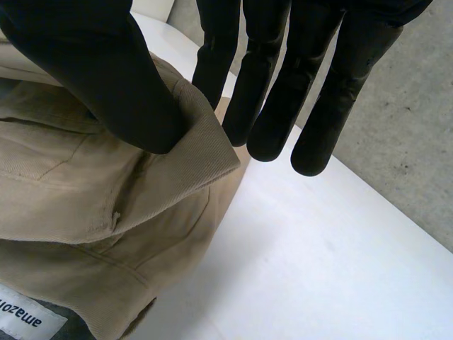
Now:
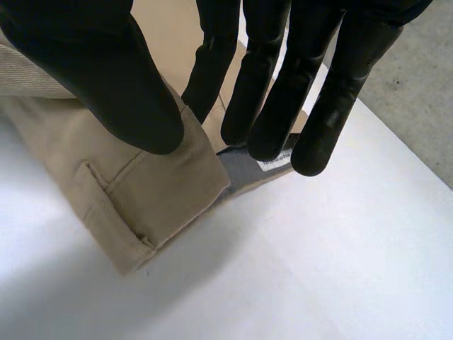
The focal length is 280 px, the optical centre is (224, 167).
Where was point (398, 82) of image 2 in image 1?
[406, 166]
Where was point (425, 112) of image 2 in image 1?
[441, 197]
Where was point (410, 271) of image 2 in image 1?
out of view
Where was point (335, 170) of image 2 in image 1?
[379, 299]
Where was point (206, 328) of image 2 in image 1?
out of view
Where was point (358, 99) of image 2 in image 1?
[366, 184]
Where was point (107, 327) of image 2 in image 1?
out of view
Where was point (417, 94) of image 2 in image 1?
[429, 179]
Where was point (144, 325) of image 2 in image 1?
out of view
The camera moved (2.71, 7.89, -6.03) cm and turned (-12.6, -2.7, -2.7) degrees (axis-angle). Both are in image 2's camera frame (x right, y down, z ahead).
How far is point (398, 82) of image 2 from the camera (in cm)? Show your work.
In image 1: (406, 166)
Lens distortion: small
With the camera's turn undone = (406, 166) rotated by (12.6, 2.7, 2.7) degrees = (431, 112)
Shift in x = 431 - 398 = 33 px
Pixels from centre = 431 - 224 = 207 px
Depth = (focal length * move right - pixels from centre * move ahead) / shift = (280 * 2.71 - 207 * (-6.03)) / 33 = (758.8 - (-1248.21)) / 33 = 2007.01 / 33 = 60.8 cm
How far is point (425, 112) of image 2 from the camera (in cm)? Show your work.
In image 1: (441, 197)
Lens distortion: small
With the camera's turn undone = (441, 197) rotated by (12.6, 2.7, 2.7) degrees = (462, 146)
Shift in x = 462 - 425 = 37 px
Pixels from centre = 462 - 224 = 238 px
Depth = (focal length * move right - pixels from centre * move ahead) / shift = (280 * 2.71 - 238 * (-6.03)) / 37 = (758.8 - (-1435.14)) / 37 = 2193.94 / 37 = 59.3 cm
